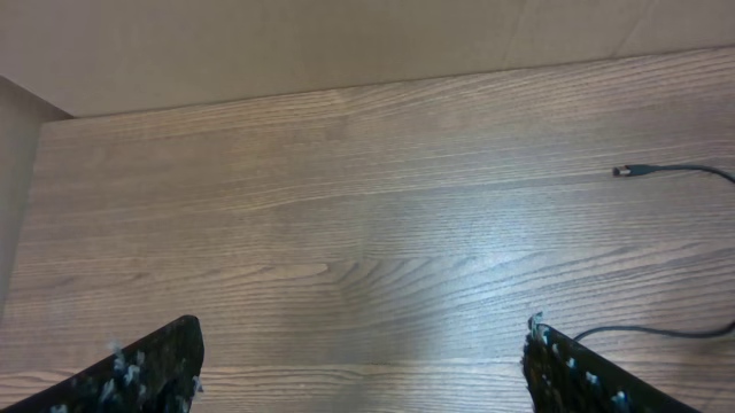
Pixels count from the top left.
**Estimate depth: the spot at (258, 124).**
I'd estimate 55.3 cm.

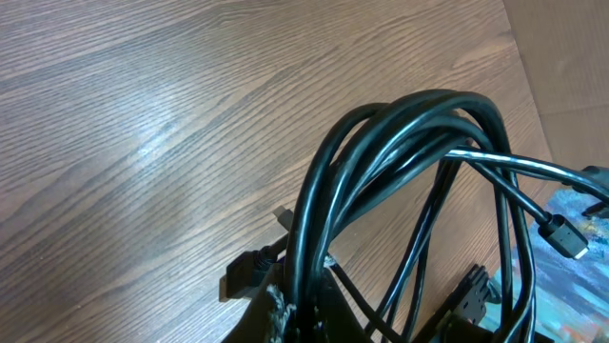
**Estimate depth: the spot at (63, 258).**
I'd estimate 29.8 cm.

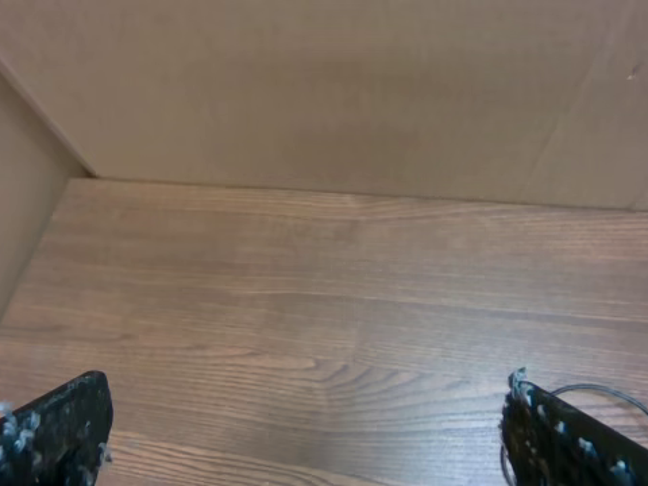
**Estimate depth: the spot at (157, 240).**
I'd estimate 67.0 cm.

